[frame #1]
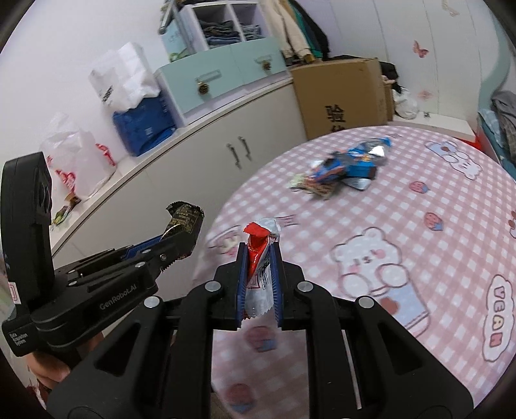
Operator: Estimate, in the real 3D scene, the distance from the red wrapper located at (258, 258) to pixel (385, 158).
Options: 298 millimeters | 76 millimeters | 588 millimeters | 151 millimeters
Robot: 298 millimeters
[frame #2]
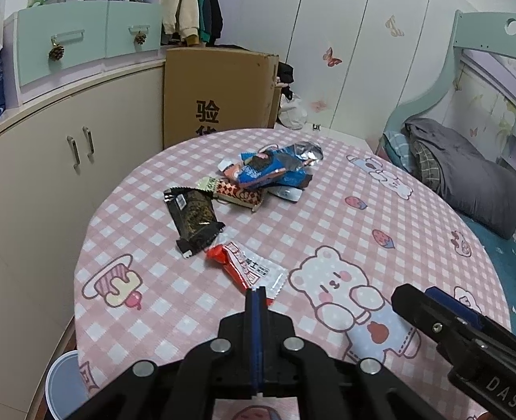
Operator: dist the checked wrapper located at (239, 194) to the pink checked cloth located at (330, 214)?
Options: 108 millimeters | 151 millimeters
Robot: 108 millimeters
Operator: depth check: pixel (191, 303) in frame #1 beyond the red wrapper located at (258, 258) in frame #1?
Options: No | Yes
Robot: No
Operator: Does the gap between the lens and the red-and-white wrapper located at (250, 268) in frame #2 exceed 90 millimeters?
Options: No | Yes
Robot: Yes
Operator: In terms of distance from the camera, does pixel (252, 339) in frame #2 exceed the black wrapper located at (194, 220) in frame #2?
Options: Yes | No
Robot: No
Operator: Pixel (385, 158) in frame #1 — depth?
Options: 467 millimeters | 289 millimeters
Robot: 289 millimeters
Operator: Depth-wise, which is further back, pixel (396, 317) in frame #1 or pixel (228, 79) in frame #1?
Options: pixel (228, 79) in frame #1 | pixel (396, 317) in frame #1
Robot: pixel (228, 79) in frame #1
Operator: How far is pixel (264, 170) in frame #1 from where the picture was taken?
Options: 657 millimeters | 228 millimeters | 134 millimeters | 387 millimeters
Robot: 387 millimeters
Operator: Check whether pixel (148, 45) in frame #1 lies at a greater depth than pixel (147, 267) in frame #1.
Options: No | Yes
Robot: Yes
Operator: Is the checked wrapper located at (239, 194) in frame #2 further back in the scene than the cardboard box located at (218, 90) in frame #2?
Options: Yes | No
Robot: No
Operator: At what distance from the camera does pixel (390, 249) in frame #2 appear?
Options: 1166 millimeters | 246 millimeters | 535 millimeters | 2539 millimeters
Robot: 246 millimeters
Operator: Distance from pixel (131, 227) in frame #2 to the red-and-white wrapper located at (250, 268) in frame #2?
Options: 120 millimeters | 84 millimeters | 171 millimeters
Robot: 120 millimeters
